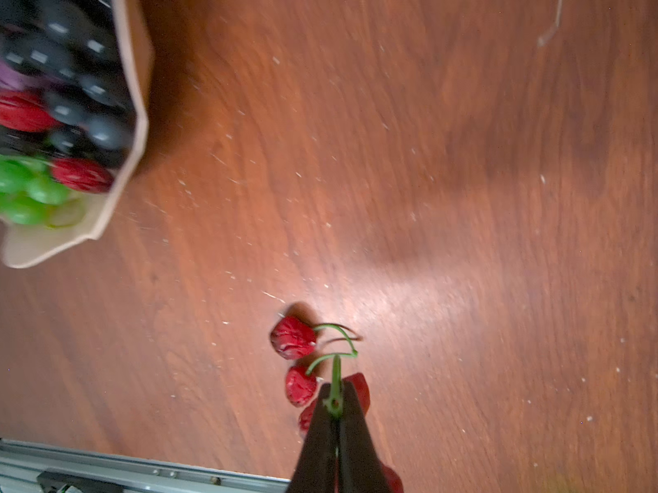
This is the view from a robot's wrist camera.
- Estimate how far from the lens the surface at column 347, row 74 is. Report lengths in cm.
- 16 centimetres.
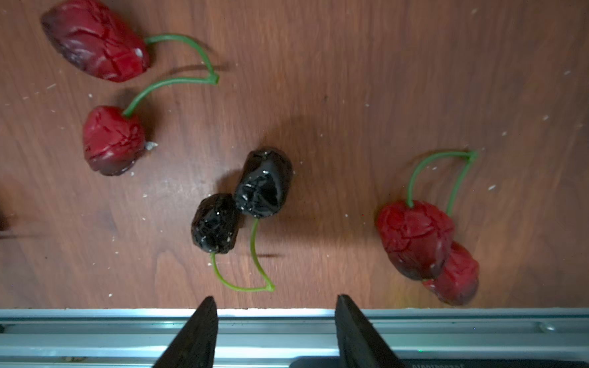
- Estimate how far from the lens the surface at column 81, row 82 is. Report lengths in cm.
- 10 centimetres.
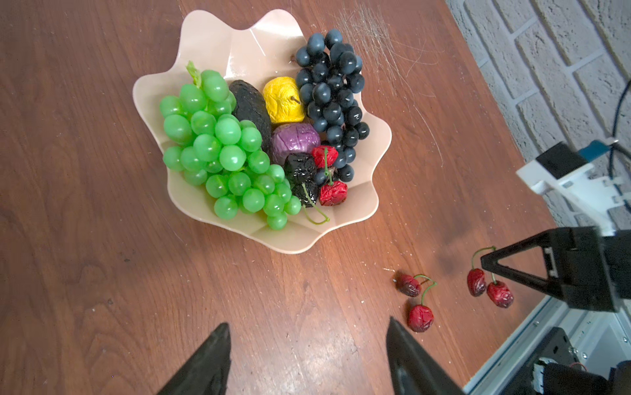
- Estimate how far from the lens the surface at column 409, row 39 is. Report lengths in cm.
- 45 centimetres.
